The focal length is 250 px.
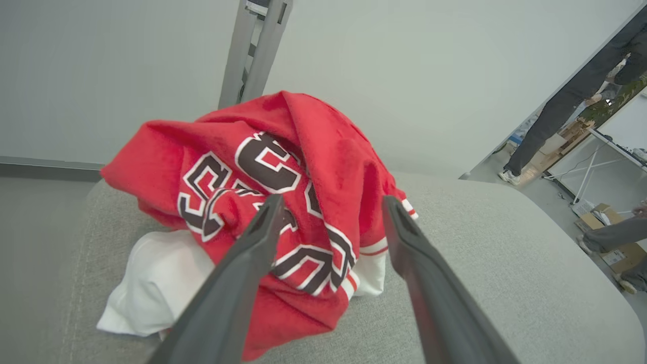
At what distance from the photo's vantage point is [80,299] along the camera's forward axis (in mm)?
172

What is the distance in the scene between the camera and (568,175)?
241.7 centimetres

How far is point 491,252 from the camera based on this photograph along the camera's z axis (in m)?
0.39

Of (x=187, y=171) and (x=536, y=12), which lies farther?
(x=536, y=12)

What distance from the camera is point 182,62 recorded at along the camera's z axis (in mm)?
441

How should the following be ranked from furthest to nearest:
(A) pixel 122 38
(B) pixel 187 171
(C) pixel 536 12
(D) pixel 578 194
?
(D) pixel 578 194, (C) pixel 536 12, (A) pixel 122 38, (B) pixel 187 171

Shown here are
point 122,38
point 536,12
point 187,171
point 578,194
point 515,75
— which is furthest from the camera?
point 578,194

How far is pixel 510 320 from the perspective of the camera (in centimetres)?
29.4

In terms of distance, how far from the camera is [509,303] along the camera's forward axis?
316mm

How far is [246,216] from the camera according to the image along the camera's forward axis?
0.394 feet

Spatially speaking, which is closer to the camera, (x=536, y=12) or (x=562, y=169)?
(x=536, y=12)

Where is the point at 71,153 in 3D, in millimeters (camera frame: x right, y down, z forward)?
(-512, -59, 484)

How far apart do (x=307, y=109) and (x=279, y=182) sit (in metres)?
0.05

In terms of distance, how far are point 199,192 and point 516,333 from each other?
14.73 inches

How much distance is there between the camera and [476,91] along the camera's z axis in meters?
0.74

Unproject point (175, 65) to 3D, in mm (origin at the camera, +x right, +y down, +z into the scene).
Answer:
(-267, -211, 440)

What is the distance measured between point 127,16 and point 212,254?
17.97 inches

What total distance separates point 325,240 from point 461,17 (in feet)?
2.18

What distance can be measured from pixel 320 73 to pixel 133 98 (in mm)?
373

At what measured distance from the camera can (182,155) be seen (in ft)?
0.49

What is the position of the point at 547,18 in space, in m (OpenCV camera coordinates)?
(0.597, -0.436, 0.620)

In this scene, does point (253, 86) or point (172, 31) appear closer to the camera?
point (172, 31)

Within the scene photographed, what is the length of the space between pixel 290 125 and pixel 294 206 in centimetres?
4.8
